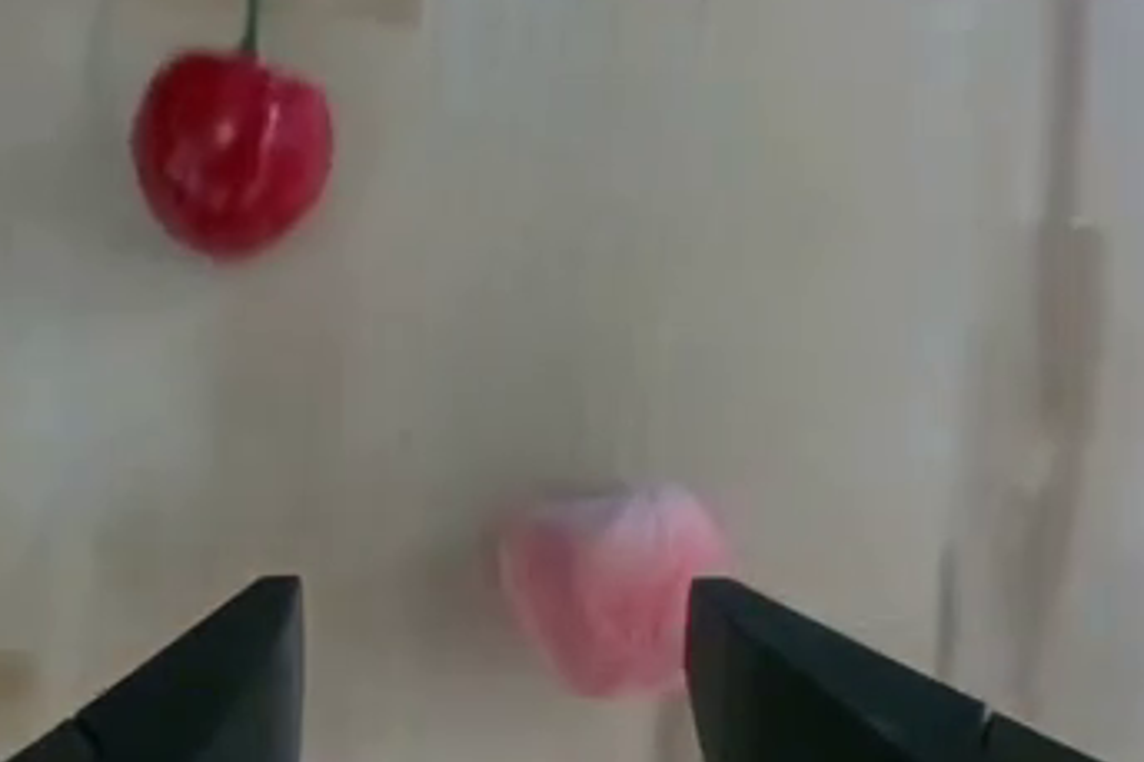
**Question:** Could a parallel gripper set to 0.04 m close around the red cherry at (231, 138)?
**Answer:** Yes.

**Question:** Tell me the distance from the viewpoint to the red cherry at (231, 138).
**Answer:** 13.3 cm.

